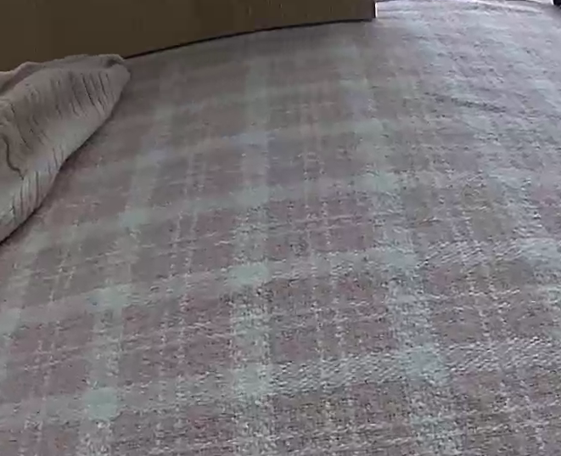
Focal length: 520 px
<question>Of the point at (x=47, y=425) and the point at (x=499, y=9), which has the smaller depth?</question>
<answer>The point at (x=47, y=425)</answer>
<question>Which sits further from the lens, the point at (x=558, y=330) or the point at (x=529, y=227)?</question>
<answer>The point at (x=529, y=227)</answer>
<question>Tell me by how much the point at (x=537, y=70) is farther from the camera than the point at (x=233, y=326).</question>
<answer>9.7 cm</answer>
<question>Can you tell how far the point at (x=266, y=134) is from the camera?</question>
<answer>23.0 cm</answer>
<question>I'd like to know the distance between the point at (x=529, y=227) and the point at (x=499, y=9).</question>
<answer>23.1 cm</answer>
<question>how far the point at (x=266, y=134) from the point at (x=233, y=326)</question>
<answer>10.2 cm</answer>
